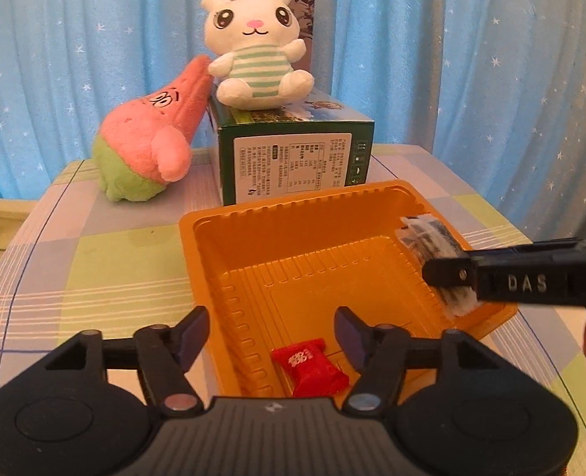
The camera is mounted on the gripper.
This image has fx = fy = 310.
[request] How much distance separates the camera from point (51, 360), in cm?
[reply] 6.4 centimeters
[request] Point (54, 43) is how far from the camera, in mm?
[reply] 516 millimeters
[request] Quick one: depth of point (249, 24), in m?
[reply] 0.308 meters
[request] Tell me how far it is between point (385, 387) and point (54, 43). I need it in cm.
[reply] 95.0 centimeters
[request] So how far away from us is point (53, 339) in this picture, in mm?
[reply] 232 millimeters
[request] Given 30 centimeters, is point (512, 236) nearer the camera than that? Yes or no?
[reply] no
